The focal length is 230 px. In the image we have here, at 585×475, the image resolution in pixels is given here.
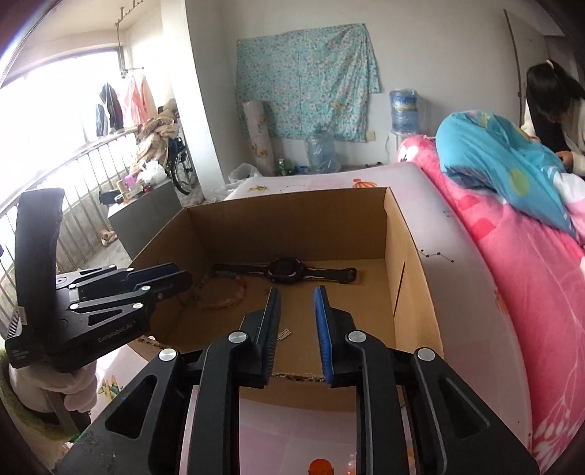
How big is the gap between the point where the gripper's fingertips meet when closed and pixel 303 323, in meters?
0.133

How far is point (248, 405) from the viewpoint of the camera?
173 millimetres

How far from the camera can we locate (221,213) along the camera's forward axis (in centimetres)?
31.2

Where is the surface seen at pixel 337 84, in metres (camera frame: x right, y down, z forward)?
(0.342, -1.384, 1.637)

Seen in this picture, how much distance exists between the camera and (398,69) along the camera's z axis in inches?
55.23

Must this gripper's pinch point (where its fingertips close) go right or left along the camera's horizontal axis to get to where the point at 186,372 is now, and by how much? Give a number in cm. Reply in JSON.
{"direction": "left", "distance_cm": 3.9}

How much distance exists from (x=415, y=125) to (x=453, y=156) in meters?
1.614

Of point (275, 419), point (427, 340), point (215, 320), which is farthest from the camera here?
point (215, 320)

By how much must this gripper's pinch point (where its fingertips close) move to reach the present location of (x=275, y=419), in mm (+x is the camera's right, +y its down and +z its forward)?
(-23, 131, 29)

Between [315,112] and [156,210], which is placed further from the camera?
[315,112]

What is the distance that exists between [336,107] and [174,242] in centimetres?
198.4

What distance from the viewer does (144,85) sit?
5.043ft

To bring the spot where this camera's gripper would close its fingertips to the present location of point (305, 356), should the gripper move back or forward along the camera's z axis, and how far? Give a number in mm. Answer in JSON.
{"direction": "forward", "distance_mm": 81}

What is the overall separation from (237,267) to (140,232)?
1384mm

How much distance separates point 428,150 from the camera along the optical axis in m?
0.590

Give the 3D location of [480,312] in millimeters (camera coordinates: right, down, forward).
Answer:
(207, 83, 183)

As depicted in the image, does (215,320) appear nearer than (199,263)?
Yes

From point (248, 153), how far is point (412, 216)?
2035 mm

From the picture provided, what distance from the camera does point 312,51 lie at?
146.9 cm

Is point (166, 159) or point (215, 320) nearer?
point (215, 320)

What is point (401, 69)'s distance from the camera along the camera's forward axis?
1394 mm

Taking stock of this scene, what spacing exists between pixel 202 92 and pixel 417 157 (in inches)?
65.12

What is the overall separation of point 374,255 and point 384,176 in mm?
311

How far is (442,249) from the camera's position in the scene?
0.279m

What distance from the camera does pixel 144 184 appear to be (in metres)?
1.316

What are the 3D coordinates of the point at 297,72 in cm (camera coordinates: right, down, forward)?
(-1.4, -151.2, 162.6)

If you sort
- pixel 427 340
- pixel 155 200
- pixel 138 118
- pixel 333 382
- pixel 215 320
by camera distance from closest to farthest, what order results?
pixel 333 382 < pixel 427 340 < pixel 215 320 < pixel 155 200 < pixel 138 118
